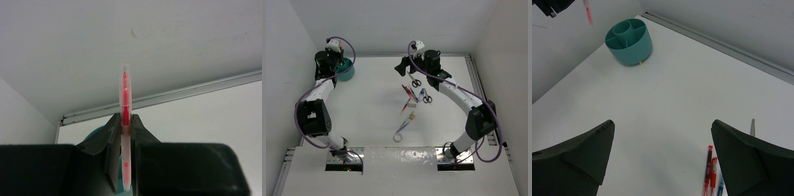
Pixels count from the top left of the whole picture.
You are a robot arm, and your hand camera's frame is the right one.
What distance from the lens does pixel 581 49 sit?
714 mm

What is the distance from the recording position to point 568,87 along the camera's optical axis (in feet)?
1.987

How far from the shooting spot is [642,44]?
51.2 centimetres

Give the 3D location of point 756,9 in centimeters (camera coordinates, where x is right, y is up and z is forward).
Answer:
(24.2, 23.9, 42.2)

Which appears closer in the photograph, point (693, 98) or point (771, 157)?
point (771, 157)

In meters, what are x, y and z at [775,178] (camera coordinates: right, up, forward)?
(0.045, -0.032, 0.064)

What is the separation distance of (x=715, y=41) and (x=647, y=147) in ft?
1.415

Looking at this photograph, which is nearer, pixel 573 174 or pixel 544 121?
pixel 573 174

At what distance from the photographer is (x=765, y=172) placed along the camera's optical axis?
0.071m

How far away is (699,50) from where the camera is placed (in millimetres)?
546

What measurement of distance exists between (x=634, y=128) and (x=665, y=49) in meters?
0.308

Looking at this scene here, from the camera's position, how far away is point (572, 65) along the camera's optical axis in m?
0.720

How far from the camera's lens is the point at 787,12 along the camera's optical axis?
37.7 centimetres

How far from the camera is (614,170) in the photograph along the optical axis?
41.9 cm

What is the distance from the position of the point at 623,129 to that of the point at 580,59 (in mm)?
462

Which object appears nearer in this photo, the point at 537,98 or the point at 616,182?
the point at 616,182

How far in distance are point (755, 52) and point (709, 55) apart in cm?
14.8
